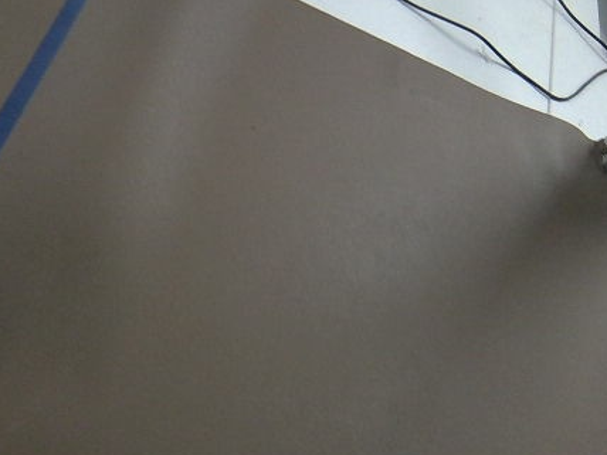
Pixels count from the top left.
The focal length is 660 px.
Where along the depth axis is the point at [190, 386], counting from the camera?
a: 18 cm b: 10 cm c: 30 cm
Answer: c
how far is the point at [84, 423] from the point at [128, 116] in real life
a: 6 cm b: 16 cm c: 10 cm
Answer: b
From this vantage point, how far off is the point at [41, 329]?
a: 16 cm b: 9 cm c: 29 cm d: 50 cm
Answer: c
Order the point at [84, 423] and the point at [206, 148] by distance to the camera: which is closest?
a: the point at [84, 423] b: the point at [206, 148]
Answer: a
At what distance from the camera does the point at [458, 373] appear?
a: 18 cm b: 75 cm c: 37 cm
Answer: c
Tell me the distance from the viewpoint to the point at [518, 254].
a: 25 cm b: 42 cm
Answer: b
